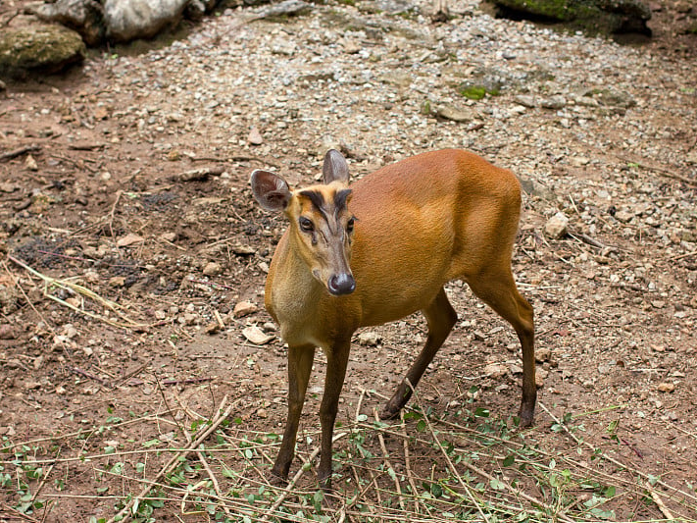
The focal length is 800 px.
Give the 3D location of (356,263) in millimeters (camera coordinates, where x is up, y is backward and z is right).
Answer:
(-12, -4824, 47)

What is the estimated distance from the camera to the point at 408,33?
10.7m

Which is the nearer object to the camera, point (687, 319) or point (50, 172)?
point (687, 319)

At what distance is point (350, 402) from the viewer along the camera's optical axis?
19.6 ft

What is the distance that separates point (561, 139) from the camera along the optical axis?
8.98 metres

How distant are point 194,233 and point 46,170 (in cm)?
182

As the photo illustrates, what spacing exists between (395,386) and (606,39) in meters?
7.18

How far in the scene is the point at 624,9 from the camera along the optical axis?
36.7 feet

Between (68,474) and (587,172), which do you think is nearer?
(68,474)

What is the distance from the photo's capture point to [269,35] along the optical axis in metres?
10.4

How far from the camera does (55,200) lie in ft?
24.9

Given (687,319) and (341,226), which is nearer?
(341,226)

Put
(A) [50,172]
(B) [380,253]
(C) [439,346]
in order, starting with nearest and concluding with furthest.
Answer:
(B) [380,253]
(C) [439,346]
(A) [50,172]

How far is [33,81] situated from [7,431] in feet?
18.0

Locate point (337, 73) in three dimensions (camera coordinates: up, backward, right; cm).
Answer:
(229, -976, -13)

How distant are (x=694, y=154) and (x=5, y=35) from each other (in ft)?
26.9

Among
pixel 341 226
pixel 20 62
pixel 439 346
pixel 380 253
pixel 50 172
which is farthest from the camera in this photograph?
pixel 20 62

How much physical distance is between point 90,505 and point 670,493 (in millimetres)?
3590

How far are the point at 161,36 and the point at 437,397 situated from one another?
665 centimetres

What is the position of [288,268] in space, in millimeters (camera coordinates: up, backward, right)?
(-39, -4591, -342)

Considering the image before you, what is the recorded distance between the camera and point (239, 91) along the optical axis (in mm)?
9463

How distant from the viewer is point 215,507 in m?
4.83

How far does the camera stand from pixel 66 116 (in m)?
9.03
